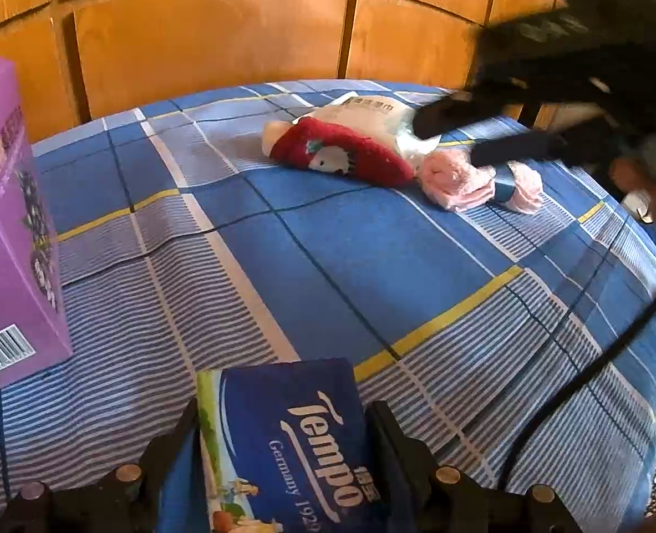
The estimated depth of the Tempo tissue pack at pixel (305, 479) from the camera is eight centimetres.
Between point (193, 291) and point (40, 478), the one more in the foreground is point (40, 478).
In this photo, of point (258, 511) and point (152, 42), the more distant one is point (152, 42).
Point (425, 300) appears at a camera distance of seventeen centimetres.
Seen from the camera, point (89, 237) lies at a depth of seventeen centimetres.
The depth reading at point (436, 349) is fifteen centimetres.
